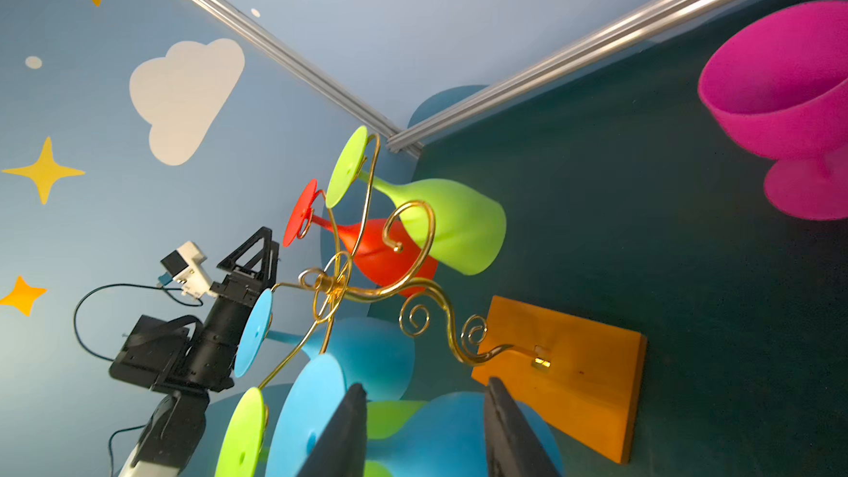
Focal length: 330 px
How much further along its pointing direction must the tool tip go to reach the level of the pink bowl at (790, 79), in m?
0.206 meters
Is the pink bowl at (790, 79) left or right of the robot hand?
right
